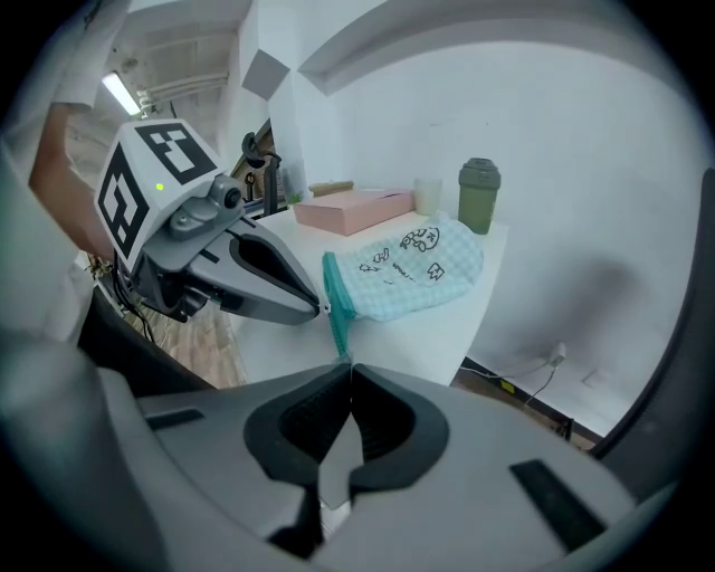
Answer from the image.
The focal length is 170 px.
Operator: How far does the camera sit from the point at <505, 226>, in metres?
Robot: Its depth is about 0.350m.
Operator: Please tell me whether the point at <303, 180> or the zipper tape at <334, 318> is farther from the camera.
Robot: My answer is the point at <303, 180>.
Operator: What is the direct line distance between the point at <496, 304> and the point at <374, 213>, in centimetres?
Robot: That's roughly 59.9cm.
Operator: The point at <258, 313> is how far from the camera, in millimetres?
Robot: 118mm or so.
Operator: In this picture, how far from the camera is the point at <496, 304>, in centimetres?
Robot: Around 55.8cm.
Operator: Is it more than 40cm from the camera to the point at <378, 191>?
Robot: Yes.
